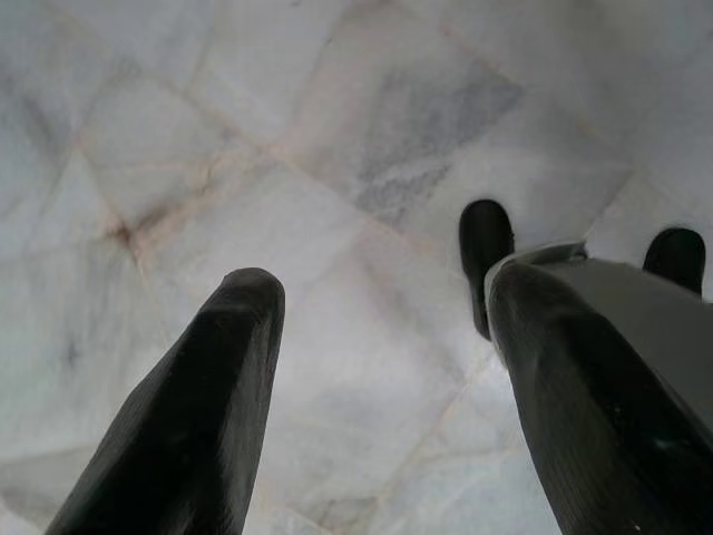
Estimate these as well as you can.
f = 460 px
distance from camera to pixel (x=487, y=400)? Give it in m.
0.652 metres
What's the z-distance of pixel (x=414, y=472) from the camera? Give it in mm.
676 millimetres
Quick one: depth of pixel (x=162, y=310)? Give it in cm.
68.3 centimetres
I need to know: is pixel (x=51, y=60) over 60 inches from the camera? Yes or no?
no
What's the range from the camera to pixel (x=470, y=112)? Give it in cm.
60.1 centimetres
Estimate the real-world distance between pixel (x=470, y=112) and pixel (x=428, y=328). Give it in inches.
11.9 inches
